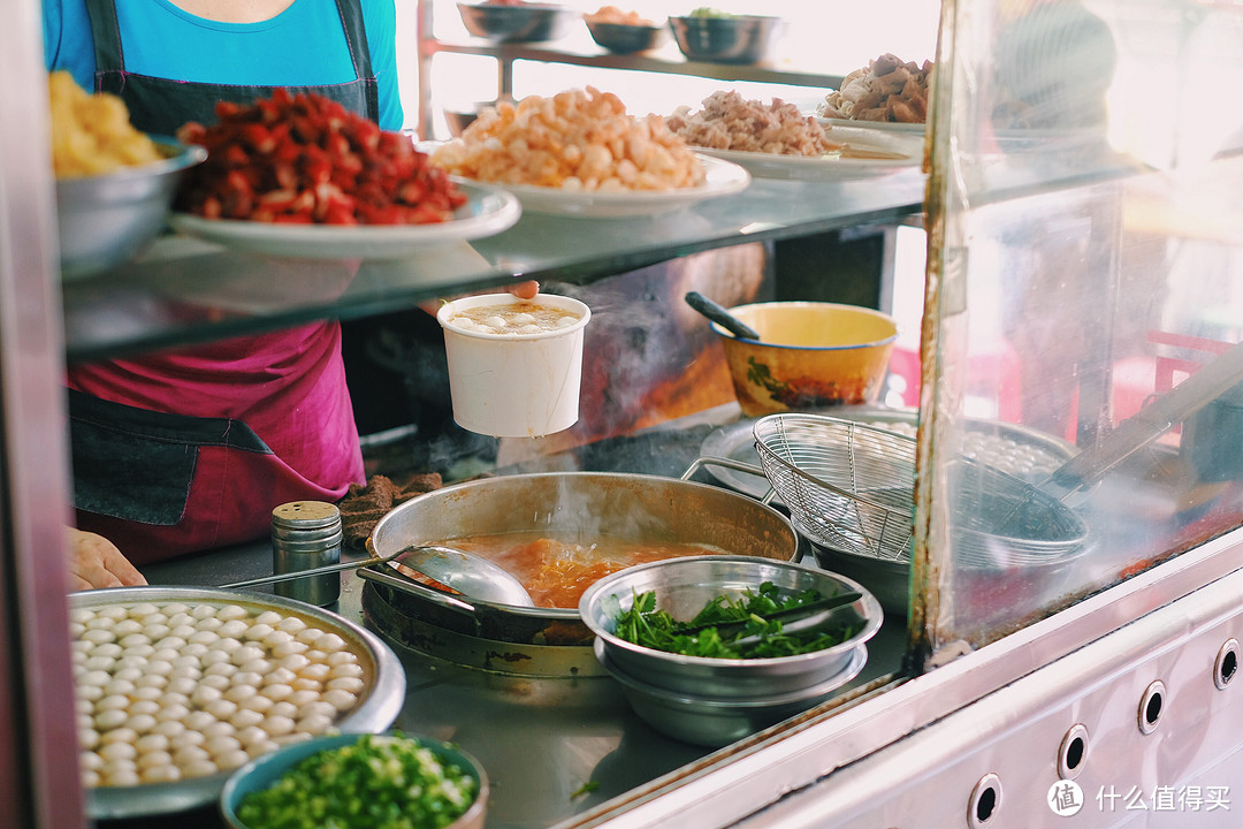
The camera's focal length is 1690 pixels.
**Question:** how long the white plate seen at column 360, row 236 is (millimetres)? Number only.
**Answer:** 226

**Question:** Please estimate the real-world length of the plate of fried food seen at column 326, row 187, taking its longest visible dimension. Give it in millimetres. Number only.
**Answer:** 223

